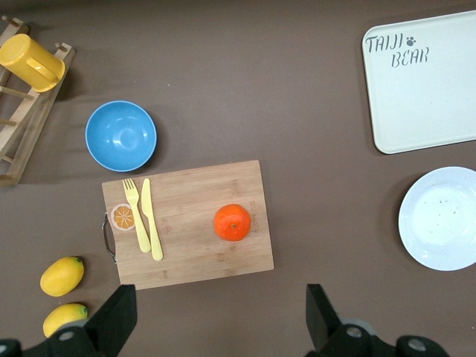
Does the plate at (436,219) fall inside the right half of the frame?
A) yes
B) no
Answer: A
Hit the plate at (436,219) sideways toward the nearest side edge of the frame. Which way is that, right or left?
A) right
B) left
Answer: A
